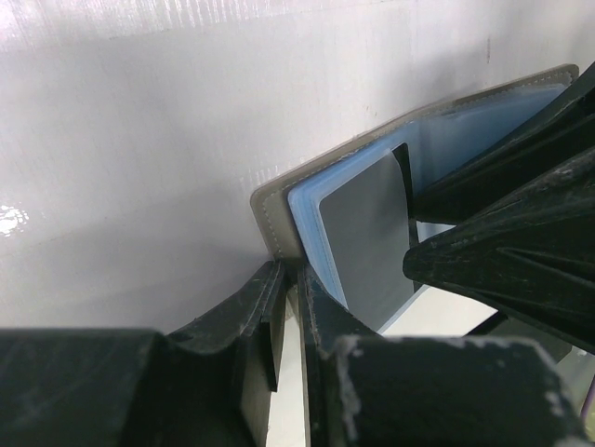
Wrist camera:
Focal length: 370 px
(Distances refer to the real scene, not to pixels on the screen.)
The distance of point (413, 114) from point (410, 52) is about 2.5cm.
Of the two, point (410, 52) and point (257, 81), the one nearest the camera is point (257, 81).
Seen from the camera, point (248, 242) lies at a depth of 13.9cm.
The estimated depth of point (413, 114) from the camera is 16.0cm.
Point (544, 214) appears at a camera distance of 10.7cm.
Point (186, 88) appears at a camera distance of 10.9cm.
